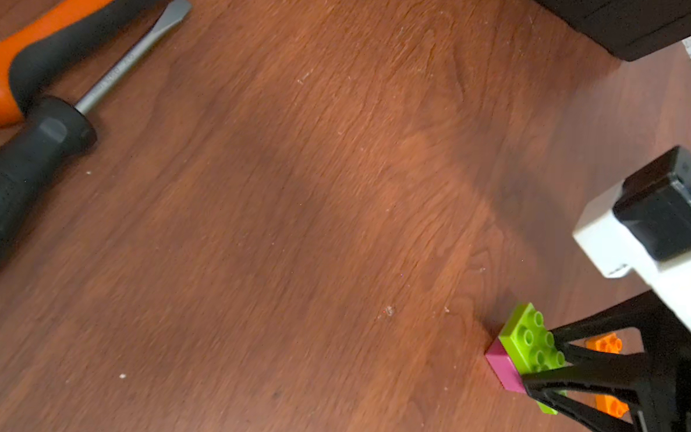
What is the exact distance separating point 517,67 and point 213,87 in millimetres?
243

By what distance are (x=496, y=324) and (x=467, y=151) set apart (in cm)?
11.5

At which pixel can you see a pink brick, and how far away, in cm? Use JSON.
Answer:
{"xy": [503, 368], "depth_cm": 24.6}

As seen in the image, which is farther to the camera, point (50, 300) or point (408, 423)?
point (408, 423)

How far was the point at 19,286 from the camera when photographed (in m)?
0.151

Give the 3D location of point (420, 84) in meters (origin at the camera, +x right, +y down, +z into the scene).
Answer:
(0.050, -0.079, 0.267)

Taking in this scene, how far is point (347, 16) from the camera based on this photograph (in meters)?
0.248

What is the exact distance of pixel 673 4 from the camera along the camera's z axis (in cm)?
32.7

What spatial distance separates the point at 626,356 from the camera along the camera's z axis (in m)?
0.202

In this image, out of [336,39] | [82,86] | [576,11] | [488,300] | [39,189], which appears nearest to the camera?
[39,189]

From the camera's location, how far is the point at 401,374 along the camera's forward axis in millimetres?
219

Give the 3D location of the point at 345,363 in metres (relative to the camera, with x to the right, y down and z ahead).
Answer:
(0.000, 0.075, 0.204)

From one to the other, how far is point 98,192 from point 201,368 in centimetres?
8.1

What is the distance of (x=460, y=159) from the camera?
272mm

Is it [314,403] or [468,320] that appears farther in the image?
[468,320]

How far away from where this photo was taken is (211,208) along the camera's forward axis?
0.189m

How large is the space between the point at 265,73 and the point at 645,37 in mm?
369

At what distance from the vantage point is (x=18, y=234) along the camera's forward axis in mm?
154
